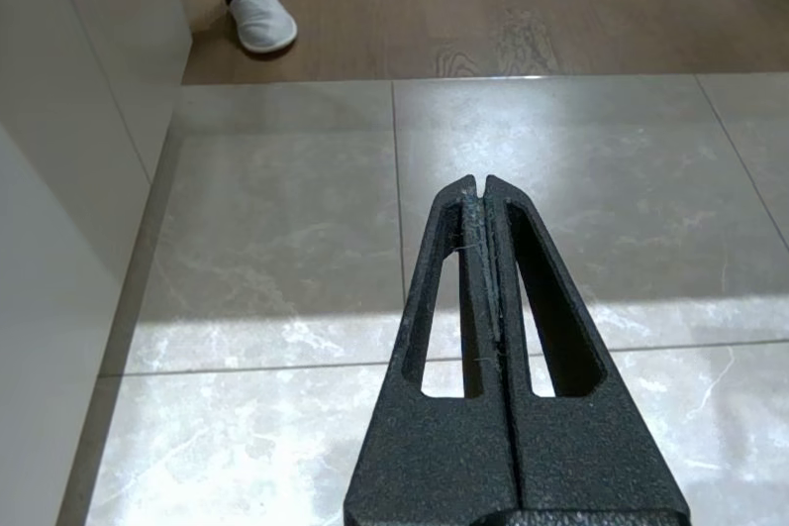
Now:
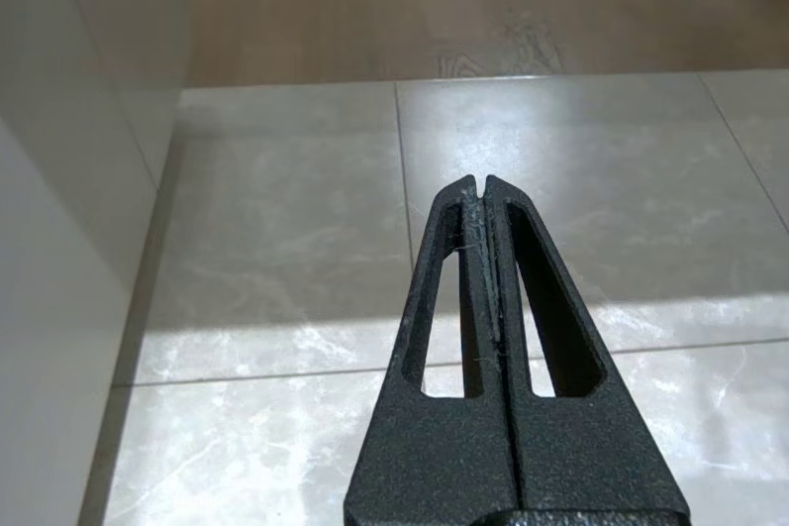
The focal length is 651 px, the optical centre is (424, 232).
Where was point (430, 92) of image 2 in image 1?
[427, 91]
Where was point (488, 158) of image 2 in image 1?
[482, 157]
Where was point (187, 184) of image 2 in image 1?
[183, 179]
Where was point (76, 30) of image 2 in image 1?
[69, 24]
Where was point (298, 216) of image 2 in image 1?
[291, 212]
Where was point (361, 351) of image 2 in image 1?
[349, 345]
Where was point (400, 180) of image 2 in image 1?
[393, 178]
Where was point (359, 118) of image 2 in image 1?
[355, 116]
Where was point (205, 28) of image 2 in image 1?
[206, 25]
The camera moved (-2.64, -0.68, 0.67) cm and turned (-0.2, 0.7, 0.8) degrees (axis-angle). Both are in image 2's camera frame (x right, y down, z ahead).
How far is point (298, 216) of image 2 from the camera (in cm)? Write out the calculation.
Same point in image 1: (291, 212)
Lens distortion: small
Without the rotation = (291, 212) rotated by (0.2, -0.7, -0.8) degrees = (282, 212)
Shift in x = 282 - 298 = -16 px
Pixels from centre = 282 - 424 = -142 px
Depth = (focal length * move right - pixels from centre * move ahead) / shift = (651 * (-2.64) - (-142) * 0.67) / (-16) = (-1718.64 - (-95.14)) / (-16) = -1623.5 / (-16) = 101.5 cm
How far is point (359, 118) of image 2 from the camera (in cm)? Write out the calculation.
Same point in image 1: (355, 116)
Lens distortion: small
Without the rotation = (355, 116) rotated by (0.2, -0.7, -0.8) degrees = (345, 115)
Shift in x = 345 - 359 = -14 px
Pixels from centre = 345 - 424 = -79 px
Depth = (focal length * move right - pixels from centre * move ahead) / shift = (651 * (-2.64) - (-79) * 0.67) / (-14) = (-1718.64 - (-52.93)) / (-14) = -1665.71 / (-14) = 119.0 cm
